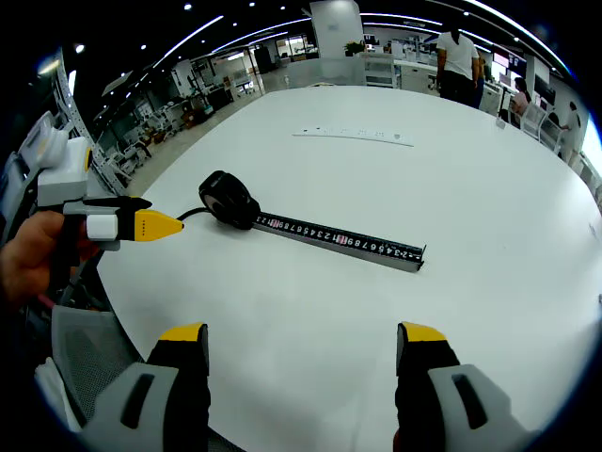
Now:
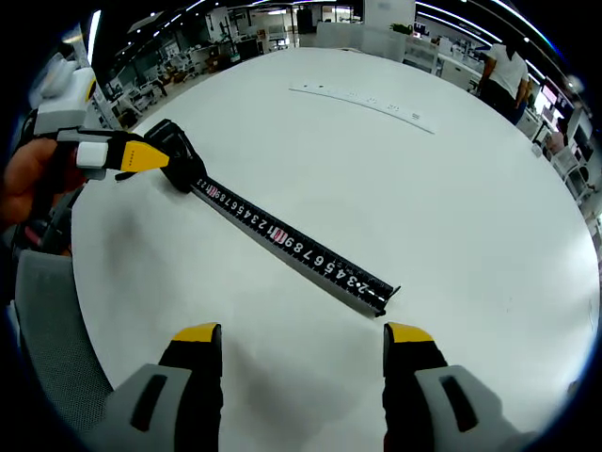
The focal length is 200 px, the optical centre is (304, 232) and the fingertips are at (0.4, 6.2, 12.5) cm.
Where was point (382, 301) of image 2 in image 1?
[419, 258]
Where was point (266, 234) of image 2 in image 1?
[333, 241]
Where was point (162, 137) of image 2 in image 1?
[224, 185]
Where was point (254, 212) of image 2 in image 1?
[318, 229]
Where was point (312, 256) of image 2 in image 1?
[367, 245]
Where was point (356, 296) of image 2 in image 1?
[401, 259]
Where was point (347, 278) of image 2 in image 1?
[394, 251]
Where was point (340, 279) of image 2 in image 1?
[388, 253]
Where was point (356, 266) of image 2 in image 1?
[397, 243]
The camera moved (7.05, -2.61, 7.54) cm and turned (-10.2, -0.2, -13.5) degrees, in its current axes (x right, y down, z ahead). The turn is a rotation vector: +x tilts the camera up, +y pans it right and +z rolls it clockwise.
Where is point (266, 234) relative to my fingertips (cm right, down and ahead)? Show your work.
In image 1: (333, 241)
Lens distortion: small
Without the rotation = (333, 241) rotated by (10.2, 0.2, 13.5) degrees = (335, 212)
Shift in x = 335 - 266 = 69 px
Pixels from centre = 335 - 304 = 31 px
Depth = (focal length * move right - pixels from centre * move ahead) / shift = (200 * 7.05 - 31 * 7.54) / 69 = (1410 - 233.74) / 69 = 1176.26 / 69 = 17.0 cm
Right of the camera = (x - centre x) * depth / focal length = (266 - 304) * 17.0 / 200 = -3.2 cm
Down from the camera = (y - centre y) * depth / focal length = (234 - 232) * 17.0 / 200 = 0.2 cm
From the fingertips = (right, down, depth) - fingertips = (-3.2, 0.2, 17.0) - (0.4, 6.2, 12.5) = (-3.6, -6.0, 4.5) cm
Between the fingers? no
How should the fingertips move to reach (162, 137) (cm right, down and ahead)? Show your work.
In image 1: (224, 185)
Lens distortion: too large to triangulate
Depth ~ 15.9 cm
Right of the camera ~ -15.6 cm
Down from the camera ~ -10.5 cm
From the fingertips = (right, down, depth) - fingertips = (-15.6, -10.5, 15.9) - (0.4, 6.2, 12.5) = (-16.0, -16.7, 3.4) cm
Between the fingers? no
